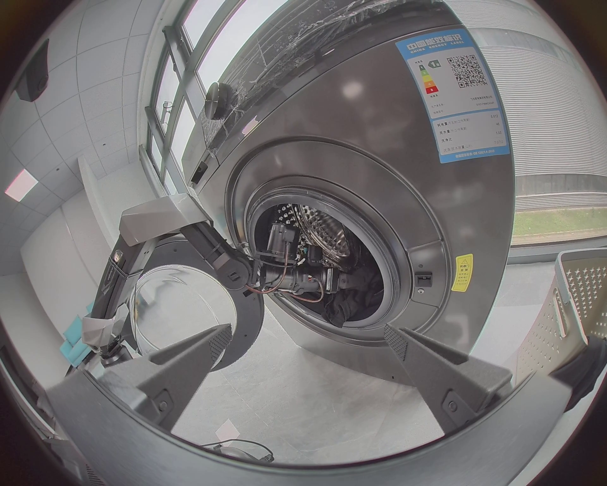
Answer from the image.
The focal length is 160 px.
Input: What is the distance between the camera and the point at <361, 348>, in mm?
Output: 349 mm.
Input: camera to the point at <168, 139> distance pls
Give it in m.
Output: 1.731 m.
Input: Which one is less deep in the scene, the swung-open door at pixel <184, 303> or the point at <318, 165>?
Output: The point at <318, 165>.
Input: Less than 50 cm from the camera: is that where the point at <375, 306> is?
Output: Yep.
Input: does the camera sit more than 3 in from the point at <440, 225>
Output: Yep.
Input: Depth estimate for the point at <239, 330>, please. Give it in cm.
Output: 42.7 cm.
